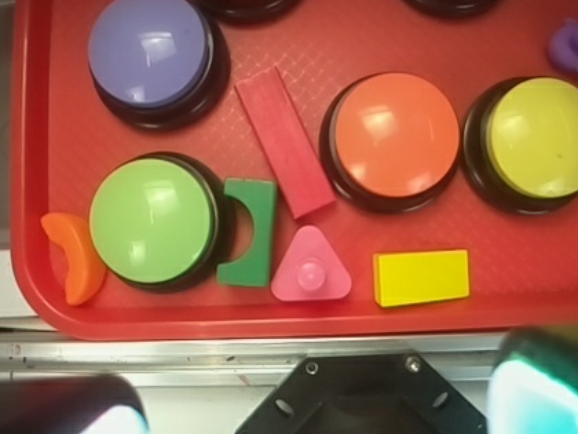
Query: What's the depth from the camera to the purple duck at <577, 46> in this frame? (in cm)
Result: 27.3 cm or so.
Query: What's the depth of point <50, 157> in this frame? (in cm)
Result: 31.0 cm or so.
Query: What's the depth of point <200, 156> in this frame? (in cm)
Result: 30.2 cm or so.
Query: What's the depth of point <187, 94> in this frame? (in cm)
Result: 28.4 cm or so.
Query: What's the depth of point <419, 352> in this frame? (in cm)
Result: 27.5 cm or so.
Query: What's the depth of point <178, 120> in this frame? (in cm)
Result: 29.8 cm or so.
